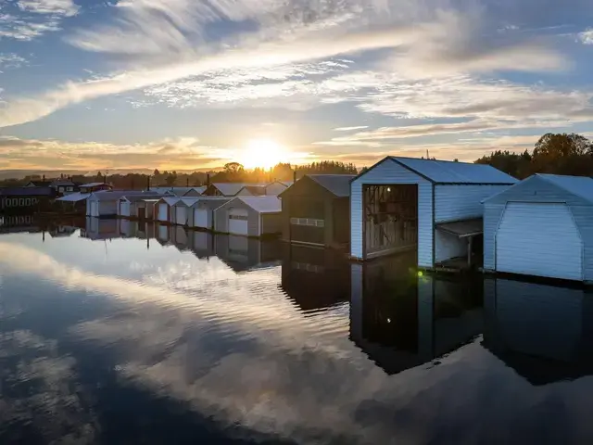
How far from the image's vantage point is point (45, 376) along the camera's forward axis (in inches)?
386

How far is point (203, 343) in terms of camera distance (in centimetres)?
1177

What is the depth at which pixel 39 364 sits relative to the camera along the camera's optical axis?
1050 centimetres

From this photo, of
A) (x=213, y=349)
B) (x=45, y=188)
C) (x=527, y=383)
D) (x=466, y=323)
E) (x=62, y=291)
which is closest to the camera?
(x=527, y=383)

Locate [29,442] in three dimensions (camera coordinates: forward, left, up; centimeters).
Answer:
(731, 415, -342)

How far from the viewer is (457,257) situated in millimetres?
22531

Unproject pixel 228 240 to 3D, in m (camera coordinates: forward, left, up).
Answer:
(33.56, 4.86, -1.29)

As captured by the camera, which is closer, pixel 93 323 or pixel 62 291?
pixel 93 323

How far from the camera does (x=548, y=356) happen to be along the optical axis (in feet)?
34.9

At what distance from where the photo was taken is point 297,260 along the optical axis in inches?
980

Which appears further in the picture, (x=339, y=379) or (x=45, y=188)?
(x=45, y=188)

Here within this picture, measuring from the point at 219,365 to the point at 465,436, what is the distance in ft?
17.3

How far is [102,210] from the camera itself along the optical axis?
5722 cm

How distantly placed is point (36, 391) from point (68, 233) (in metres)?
34.5

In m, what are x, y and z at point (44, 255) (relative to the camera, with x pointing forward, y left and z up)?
(26.80, 14.32, -1.87)

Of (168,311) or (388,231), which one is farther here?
(388,231)

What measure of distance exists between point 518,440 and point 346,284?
11645 mm

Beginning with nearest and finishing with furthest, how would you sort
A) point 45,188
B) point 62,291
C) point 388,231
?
point 62,291 < point 388,231 < point 45,188

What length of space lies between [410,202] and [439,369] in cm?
1862

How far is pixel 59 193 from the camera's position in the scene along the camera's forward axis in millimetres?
78188

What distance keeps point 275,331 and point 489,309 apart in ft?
22.4

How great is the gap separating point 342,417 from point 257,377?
2298mm

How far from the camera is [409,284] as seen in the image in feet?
60.3
